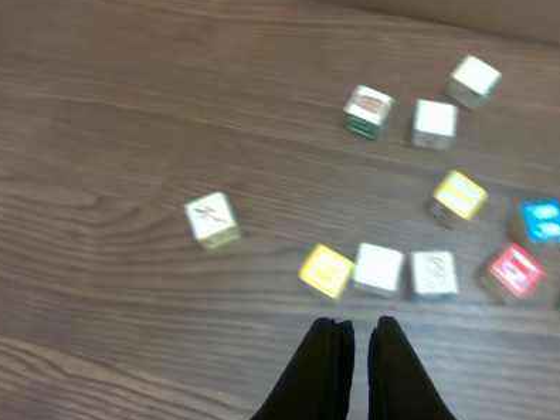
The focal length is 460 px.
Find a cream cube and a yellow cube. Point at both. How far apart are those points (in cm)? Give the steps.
Cream cube: pixel (379, 260), depth ≈ 33.9 cm
Yellow cube: pixel (325, 271), depth ≈ 33.6 cm
Difference in the image plane ≈ 4.0 cm
Depth difference = 33.9 - 33.6 = 0.3 cm
Straight-line distance = √(difference in the image plane² + depth difference²) = √(4.0² + 0.3²) = 4.0 cm
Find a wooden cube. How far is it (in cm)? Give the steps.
Location: (435, 114)
Edges: (432, 148), (437, 103)
Size in the image = √((437 - 432)² + (148 - 103)²) = 45 px
Real size ≈ 3.8 cm
Distance from the camera = focal length × real size / size in the image = 460 × 3.8 / 45 = 38.8 cm
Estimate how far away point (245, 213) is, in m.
0.386
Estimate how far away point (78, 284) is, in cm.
36.1
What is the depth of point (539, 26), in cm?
44.5
